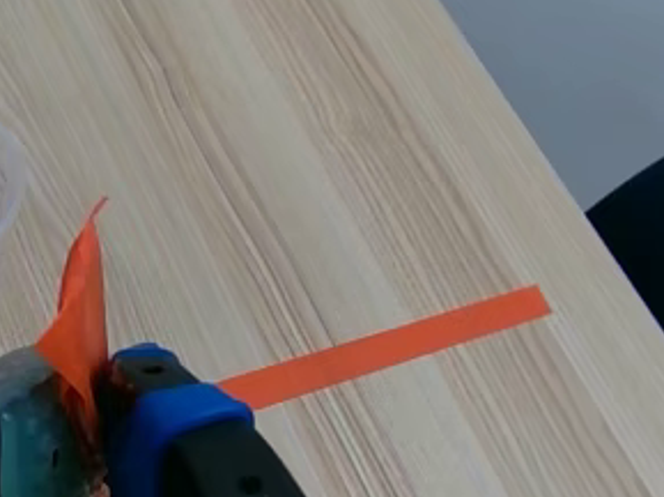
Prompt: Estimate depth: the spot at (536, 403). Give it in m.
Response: 0.505 m.

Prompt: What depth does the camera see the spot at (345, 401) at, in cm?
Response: 46.6 cm.

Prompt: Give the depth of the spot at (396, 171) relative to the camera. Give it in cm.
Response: 56.3 cm.

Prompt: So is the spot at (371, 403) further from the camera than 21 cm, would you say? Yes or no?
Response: Yes.

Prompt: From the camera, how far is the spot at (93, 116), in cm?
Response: 51.2 cm.

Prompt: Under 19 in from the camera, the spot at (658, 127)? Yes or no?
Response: No.

